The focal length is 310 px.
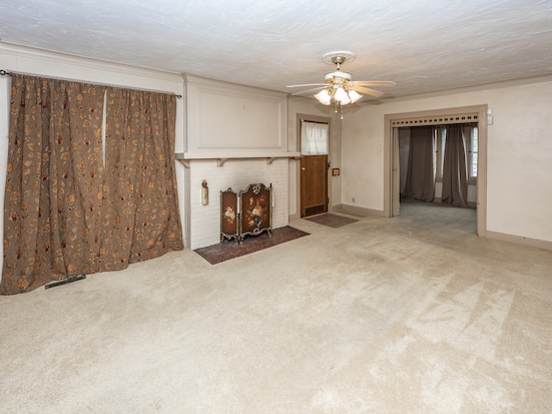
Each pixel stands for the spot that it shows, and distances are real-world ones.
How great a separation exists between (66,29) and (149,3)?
1053 millimetres

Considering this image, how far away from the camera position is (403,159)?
9.11 metres

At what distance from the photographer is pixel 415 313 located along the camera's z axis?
2.67 meters

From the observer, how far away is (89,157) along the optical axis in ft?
11.7

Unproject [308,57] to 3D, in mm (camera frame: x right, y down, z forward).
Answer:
(358, -1659, 3458)

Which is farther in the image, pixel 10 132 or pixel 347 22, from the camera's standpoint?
pixel 10 132

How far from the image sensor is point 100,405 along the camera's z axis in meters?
1.75

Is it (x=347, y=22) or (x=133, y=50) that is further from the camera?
(x=133, y=50)

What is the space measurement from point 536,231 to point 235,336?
468 centimetres

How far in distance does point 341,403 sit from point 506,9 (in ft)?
9.91

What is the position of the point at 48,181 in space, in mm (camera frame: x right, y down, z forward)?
(-2434, -267, 3373)

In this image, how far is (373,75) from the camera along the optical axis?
420cm

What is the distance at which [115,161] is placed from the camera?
149 inches

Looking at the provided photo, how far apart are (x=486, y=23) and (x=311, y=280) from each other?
284 centimetres

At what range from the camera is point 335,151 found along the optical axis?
6.99 m

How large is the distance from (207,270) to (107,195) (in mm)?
1480

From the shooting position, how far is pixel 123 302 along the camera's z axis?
296cm

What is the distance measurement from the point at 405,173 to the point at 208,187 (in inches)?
258

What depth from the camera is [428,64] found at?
3.72m

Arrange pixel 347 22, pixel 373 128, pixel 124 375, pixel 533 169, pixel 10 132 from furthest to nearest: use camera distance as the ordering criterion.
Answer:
pixel 373 128 > pixel 533 169 > pixel 10 132 > pixel 347 22 > pixel 124 375

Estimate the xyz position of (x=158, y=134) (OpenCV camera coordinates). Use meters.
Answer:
(-1.54, -0.95, 4.12)

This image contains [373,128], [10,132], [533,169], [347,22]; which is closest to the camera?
[347,22]
